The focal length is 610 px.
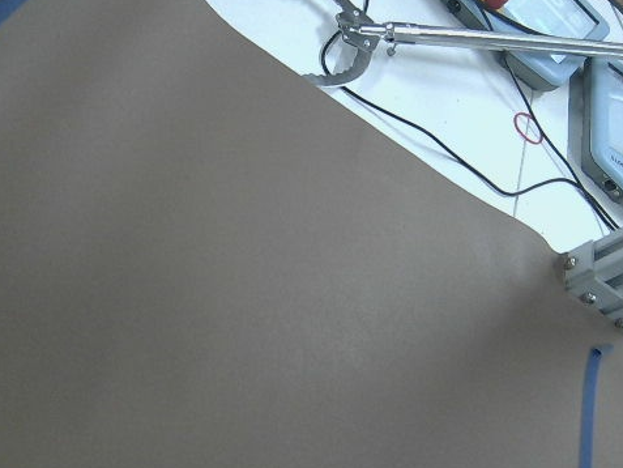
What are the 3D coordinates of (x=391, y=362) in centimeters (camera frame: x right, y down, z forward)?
(4.2, 6.8, 32.1)

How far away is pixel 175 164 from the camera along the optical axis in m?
0.312

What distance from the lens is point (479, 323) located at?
1.206 ft

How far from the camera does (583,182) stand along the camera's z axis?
2.290 feet

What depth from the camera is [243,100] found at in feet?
1.168

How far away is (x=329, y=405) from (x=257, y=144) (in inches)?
5.91

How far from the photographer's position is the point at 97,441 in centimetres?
23.2

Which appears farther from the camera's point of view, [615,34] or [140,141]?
[615,34]

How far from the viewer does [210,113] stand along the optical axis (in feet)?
1.112

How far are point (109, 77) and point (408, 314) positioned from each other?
0.675 feet

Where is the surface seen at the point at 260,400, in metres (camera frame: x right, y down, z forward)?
(-0.023, 0.076, 0.274)

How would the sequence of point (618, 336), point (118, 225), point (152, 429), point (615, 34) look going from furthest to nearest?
point (615, 34)
point (618, 336)
point (118, 225)
point (152, 429)

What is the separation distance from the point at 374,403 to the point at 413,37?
421 mm

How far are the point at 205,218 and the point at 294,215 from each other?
0.053 meters

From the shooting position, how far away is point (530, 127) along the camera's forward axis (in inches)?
27.58

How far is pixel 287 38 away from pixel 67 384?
0.416 meters

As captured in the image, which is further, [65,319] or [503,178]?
[503,178]

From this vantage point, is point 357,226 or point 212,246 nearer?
point 212,246

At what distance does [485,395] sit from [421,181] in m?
0.140

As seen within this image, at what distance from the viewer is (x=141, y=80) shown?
0.326 meters

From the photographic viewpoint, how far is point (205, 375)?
267 mm

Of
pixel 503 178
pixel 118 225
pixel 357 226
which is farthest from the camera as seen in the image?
pixel 503 178

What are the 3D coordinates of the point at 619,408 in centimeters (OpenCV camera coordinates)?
(19.7, 11.2, 39.5)
